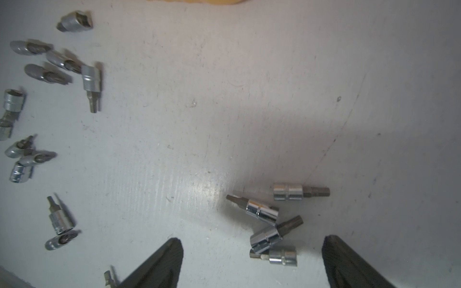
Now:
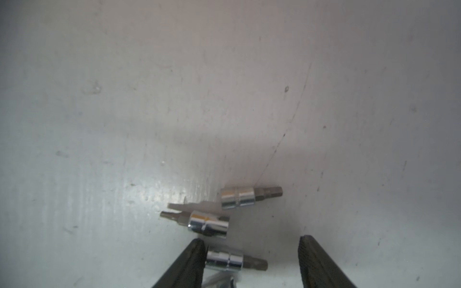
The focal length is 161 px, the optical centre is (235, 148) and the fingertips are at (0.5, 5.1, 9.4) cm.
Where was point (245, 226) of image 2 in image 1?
[292, 218]
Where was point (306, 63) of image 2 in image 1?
[359, 75]
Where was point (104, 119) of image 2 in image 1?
[196, 124]
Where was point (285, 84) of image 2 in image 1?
[338, 94]
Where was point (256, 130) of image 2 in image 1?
[307, 135]
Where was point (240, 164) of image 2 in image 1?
[292, 163]
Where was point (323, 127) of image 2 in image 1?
[377, 134]
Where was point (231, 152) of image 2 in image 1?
[284, 152]
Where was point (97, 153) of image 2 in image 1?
[189, 148]
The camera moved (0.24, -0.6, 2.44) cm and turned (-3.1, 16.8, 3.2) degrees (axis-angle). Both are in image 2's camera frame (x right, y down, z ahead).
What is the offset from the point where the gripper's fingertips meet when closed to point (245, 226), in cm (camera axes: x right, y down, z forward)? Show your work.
In image 1: (292, 218)
Lens distortion: small
Corrected for the turn = (292, 218) rotated by (3.1, -16.8, -3.2) degrees = (245, 202)
Parallax in y = 202 - 226 = -24 px
Pixels from centre = 202 - 148 = 54 px
Depth = (focal length * move down - pixels from centre * move ahead) / parallax = (161 * (-0.6) - 54 * 2.44) / (-24) = (-96.6 - 131.76) / (-24) = -228.36 / (-24) = 9.5 cm
Right of the camera ~ 0.5 cm
Down from the camera ~ 4.3 cm
From the fingertips = (right, down, depth) - fingertips = (0.5, 4.3, 9.5) - (0.5, 5.1, 9.4) = (0.0, -0.8, 0.1) cm
If I closed now, would that point be between the fingertips? yes
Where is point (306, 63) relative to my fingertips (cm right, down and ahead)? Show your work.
In image 1: (359, 75)
Lens distortion: small
Corrected for the turn = (359, 75) rotated by (3.1, -16.8, -3.2) degrees = (294, 72)
Parallax in x = 294 - 306 = -12 px
Pixels from centre = 294 - 235 = 59 px
Depth = (focal length * move right - pixels from centre * move ahead) / parallax = (161 * 0.24 - 59 * 2.44) / (-12) = (38.64 - 143.96) / (-12) = -105.32 / (-12) = 8.8 cm
Right of the camera ~ 3.8 cm
Down from the camera ~ -4.3 cm
From the fingertips = (right, down, depth) - fingertips = (3.8, -4.3, 8.8) - (0.5, 5.1, 9.4) = (3.3, -9.4, -0.6) cm
If I closed now, would that point be between the fingertips? no
